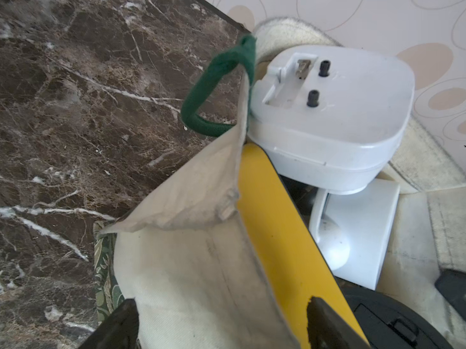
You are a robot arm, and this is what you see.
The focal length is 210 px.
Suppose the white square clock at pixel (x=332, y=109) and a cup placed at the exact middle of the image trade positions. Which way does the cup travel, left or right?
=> Right
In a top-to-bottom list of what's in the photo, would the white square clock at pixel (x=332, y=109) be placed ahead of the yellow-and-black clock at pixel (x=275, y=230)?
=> Yes
